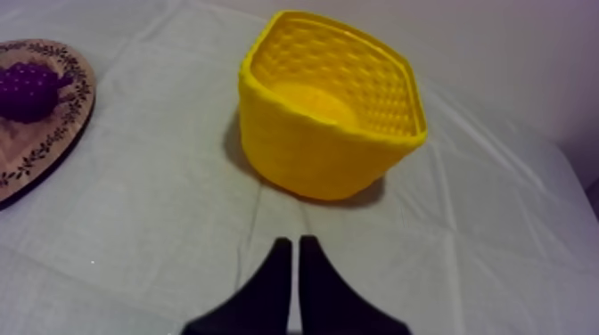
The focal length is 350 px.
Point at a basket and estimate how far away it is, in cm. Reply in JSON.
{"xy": [335, 106], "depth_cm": 46.0}
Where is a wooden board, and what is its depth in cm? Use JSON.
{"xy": [36, 143], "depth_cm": 26.2}
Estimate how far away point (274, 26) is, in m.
0.351
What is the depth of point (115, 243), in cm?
24.5
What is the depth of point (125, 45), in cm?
41.2
